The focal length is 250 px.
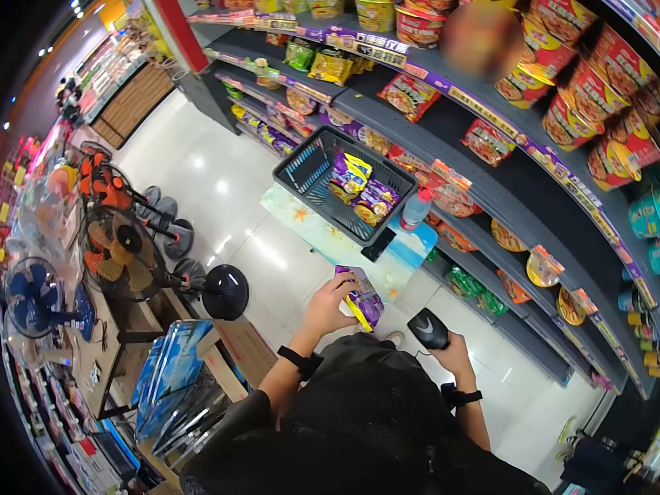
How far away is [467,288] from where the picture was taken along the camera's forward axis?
1161mm

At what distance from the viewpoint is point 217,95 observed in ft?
4.846

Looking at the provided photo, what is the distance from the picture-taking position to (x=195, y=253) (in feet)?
5.517

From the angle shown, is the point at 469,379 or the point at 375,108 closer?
the point at 469,379

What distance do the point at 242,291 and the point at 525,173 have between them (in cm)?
158.7

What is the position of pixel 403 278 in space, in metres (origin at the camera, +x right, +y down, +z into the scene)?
(0.292, 0.126, 0.980)

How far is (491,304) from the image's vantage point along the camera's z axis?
110.4 centimetres

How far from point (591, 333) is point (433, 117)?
108.8 centimetres

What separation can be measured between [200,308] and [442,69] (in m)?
1.759

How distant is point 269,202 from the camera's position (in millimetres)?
1152

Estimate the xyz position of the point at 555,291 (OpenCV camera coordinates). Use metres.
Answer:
(0.864, 0.167, 0.678)

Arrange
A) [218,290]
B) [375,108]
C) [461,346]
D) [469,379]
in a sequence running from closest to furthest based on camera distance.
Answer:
[469,379], [461,346], [375,108], [218,290]

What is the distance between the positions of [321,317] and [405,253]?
0.634 m

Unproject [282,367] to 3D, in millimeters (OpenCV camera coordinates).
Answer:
(-96, 226, 440)

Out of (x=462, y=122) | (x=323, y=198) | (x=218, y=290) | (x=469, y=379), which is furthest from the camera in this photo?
(x=218, y=290)

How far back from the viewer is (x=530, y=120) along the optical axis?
0.363m

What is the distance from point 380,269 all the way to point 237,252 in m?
1.169

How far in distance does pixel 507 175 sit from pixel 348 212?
665 mm

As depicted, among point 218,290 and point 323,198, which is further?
point 218,290

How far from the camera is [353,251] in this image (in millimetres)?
1031

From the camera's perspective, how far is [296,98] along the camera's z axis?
996 millimetres

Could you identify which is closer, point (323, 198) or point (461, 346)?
point (461, 346)

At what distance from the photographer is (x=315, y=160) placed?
103.2 cm
